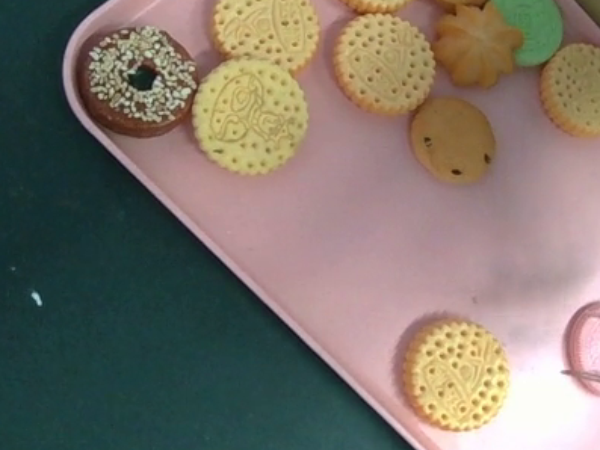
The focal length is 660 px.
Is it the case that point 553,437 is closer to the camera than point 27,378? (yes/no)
no
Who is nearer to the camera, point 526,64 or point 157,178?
The nearer one is point 157,178.
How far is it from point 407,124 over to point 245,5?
Around 89mm.
